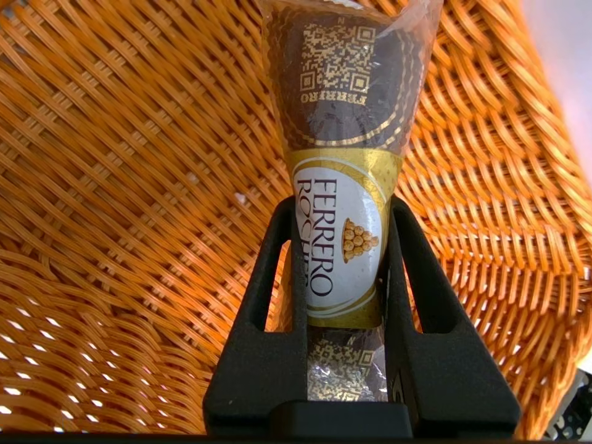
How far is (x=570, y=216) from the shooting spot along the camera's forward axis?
0.172 metres

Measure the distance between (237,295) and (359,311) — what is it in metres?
0.101

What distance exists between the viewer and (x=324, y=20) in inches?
3.38

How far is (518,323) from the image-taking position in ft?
0.664

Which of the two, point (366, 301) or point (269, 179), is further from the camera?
point (269, 179)

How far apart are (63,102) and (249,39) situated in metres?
0.074

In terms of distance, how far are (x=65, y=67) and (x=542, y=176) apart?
0.601 feet

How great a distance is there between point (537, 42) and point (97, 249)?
6.81 inches

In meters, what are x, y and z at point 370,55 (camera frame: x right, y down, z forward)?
(0.016, -0.036, 0.085)

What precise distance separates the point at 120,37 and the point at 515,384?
0.226m

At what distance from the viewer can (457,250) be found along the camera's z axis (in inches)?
8.77

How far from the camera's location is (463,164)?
0.178 meters

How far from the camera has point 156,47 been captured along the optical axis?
0.481ft

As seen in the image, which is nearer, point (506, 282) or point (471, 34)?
point (471, 34)

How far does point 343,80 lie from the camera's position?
0.282 ft

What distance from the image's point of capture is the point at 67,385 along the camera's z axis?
118mm

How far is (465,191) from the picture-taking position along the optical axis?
0.617 ft

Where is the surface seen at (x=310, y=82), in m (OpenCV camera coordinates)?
(0.003, -0.030, 0.088)

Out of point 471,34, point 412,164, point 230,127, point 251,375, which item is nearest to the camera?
point 251,375

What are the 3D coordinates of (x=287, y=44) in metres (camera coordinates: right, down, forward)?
(-0.002, -0.040, 0.090)

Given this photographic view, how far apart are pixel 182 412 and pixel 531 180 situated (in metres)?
0.167

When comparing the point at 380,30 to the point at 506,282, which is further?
the point at 506,282

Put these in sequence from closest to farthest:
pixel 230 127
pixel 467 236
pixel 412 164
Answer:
pixel 230 127
pixel 412 164
pixel 467 236
